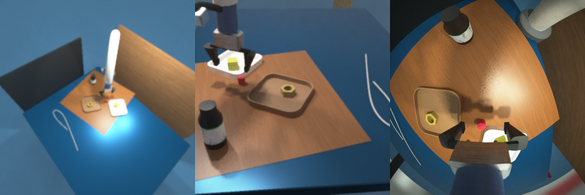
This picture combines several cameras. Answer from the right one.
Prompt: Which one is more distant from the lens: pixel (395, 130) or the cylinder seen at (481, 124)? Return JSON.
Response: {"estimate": "pixel (395, 130)"}

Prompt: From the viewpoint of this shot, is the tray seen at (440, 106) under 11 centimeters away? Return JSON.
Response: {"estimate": false}

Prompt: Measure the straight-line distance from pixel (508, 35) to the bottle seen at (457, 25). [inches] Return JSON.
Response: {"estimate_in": 4.8}

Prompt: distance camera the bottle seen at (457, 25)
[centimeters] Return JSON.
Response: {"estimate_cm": 10.5}

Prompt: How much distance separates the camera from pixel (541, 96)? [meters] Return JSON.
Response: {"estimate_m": 0.216}

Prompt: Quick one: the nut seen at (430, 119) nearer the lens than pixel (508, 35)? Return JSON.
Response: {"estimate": false}

